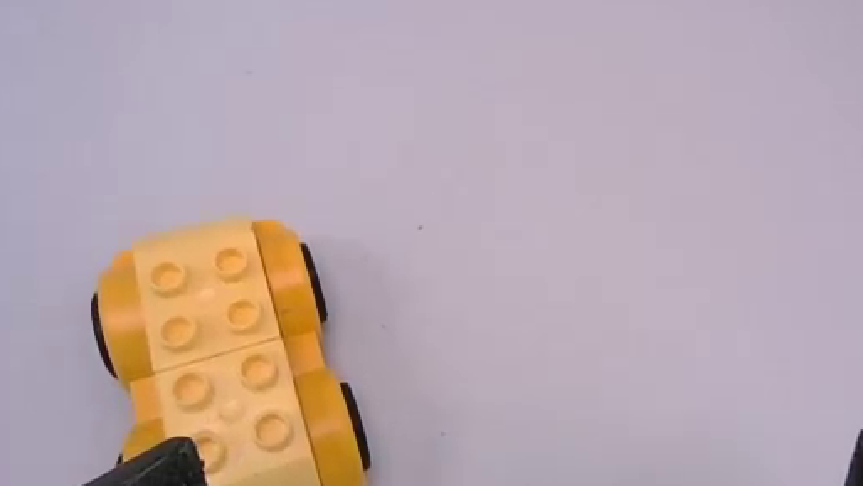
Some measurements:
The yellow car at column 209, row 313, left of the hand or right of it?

left

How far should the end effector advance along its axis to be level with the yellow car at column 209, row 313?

roughly 7.7 cm

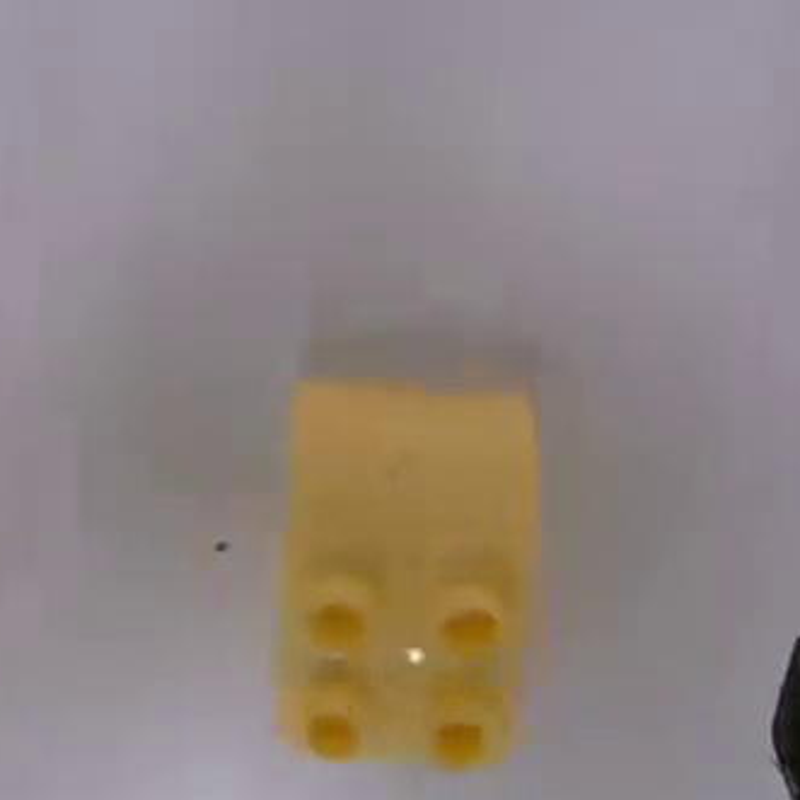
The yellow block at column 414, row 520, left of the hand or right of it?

right

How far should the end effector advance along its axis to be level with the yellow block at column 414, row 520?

roughly 2.9 cm

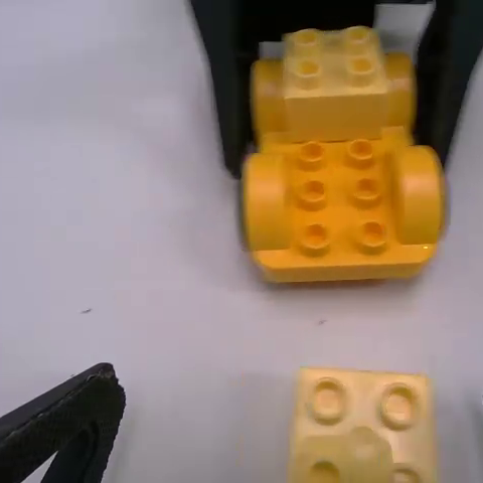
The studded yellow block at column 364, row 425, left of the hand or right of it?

right

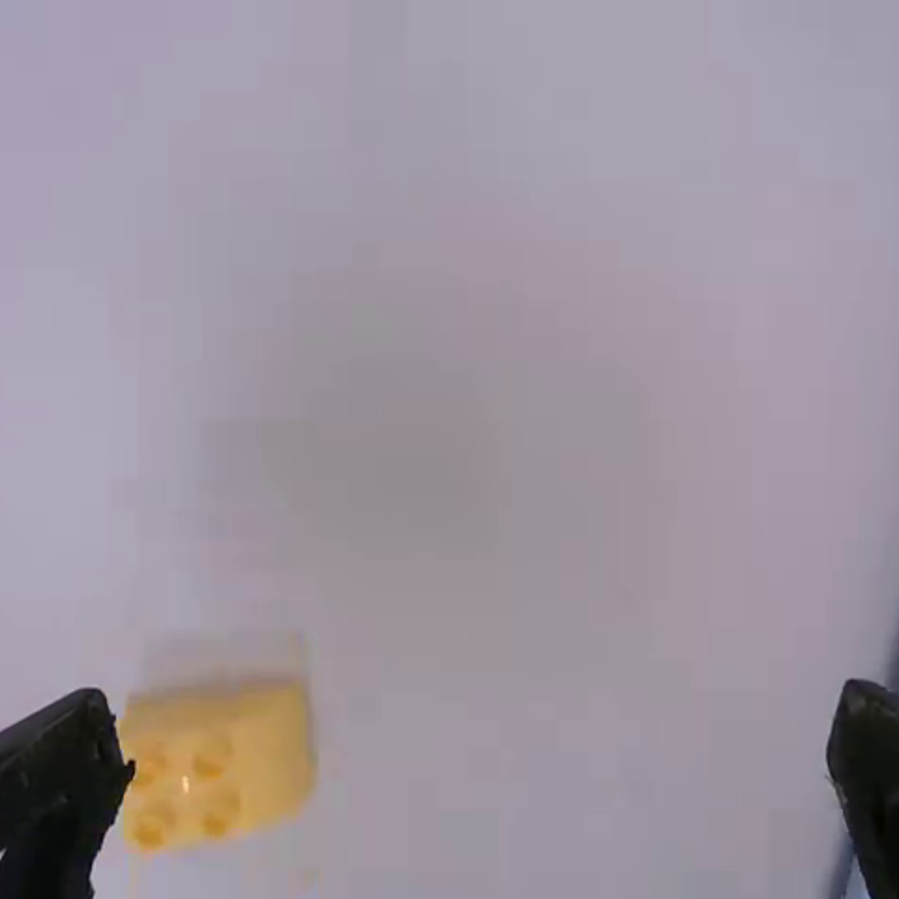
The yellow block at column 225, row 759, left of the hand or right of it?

left

